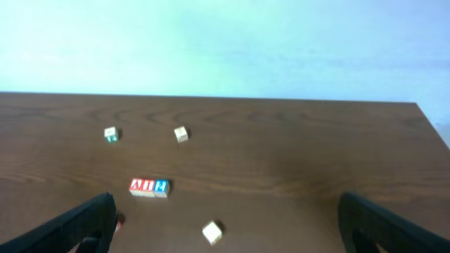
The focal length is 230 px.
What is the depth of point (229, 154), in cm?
63.9
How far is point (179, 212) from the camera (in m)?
0.536
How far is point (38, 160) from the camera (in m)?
0.644
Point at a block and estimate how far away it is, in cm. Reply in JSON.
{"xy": [211, 231], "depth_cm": 47.8}
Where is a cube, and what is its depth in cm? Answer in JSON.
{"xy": [111, 132], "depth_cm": 66.5}
